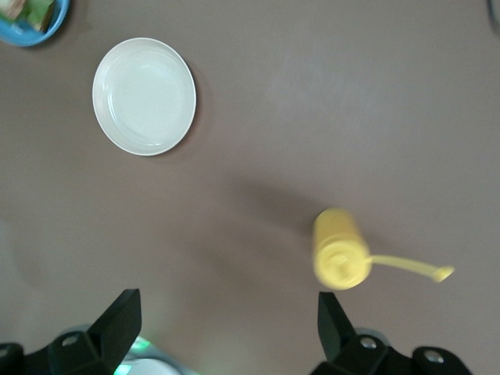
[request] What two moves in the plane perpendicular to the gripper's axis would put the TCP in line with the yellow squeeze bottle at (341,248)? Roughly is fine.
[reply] 12 centimetres to the right, 3 centimetres down
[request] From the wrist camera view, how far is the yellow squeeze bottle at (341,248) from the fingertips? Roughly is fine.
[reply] 23 centimetres
